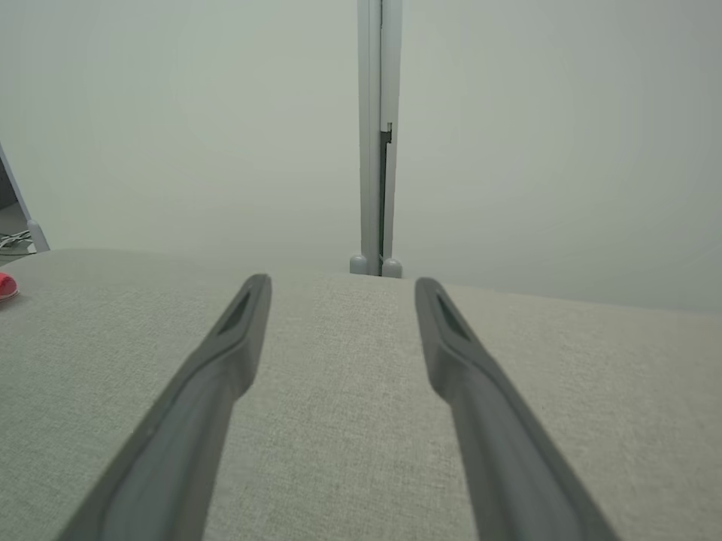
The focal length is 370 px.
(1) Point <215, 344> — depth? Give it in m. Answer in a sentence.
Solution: I'd estimate 0.078 metres.
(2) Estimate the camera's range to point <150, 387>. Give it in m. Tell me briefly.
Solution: About 0.271 metres.
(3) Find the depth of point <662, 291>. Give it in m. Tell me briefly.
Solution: Depth: 0.620 metres.
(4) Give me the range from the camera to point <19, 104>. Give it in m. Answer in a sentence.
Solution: It's roughly 0.783 metres from the lens.
